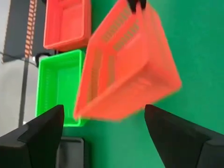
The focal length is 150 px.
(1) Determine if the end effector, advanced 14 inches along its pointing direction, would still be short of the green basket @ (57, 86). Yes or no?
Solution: no
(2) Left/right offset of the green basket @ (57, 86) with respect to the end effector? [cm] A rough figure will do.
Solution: 10 centimeters left
